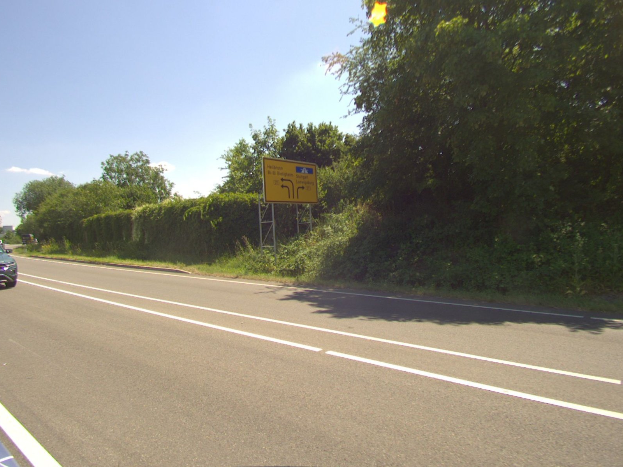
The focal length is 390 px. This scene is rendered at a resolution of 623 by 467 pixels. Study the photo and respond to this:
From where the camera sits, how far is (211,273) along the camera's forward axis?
14.9 metres

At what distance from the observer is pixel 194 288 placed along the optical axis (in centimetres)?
1150

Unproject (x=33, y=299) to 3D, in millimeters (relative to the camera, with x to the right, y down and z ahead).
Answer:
(-7137, 1642, 9472)

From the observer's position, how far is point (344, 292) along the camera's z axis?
34.4 ft

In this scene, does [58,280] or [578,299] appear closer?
[578,299]

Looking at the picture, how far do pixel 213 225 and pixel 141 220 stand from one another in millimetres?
7672

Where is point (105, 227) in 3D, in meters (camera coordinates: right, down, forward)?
(-15.34, -0.47, 27.84)

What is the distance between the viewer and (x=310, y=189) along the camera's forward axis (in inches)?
672

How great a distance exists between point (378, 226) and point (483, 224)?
441 centimetres

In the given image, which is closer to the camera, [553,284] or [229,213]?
[553,284]

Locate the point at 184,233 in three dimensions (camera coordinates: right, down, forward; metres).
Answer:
(-6.62, 0.00, 19.85)

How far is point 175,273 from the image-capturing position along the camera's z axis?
624 inches

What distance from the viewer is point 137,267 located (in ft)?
59.7

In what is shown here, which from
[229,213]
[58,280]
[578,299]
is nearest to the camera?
[578,299]

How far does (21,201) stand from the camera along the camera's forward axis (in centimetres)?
6094

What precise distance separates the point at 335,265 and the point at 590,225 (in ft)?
24.2

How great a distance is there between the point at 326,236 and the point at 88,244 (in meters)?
23.9

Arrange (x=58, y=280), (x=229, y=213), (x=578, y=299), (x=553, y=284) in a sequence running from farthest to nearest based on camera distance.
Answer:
(x=229, y=213) → (x=58, y=280) → (x=553, y=284) → (x=578, y=299)

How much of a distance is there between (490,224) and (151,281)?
455 inches

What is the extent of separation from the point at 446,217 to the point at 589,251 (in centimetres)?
479

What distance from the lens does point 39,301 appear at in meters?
9.21

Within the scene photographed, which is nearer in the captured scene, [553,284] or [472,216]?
[553,284]

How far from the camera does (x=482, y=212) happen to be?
43.4 ft
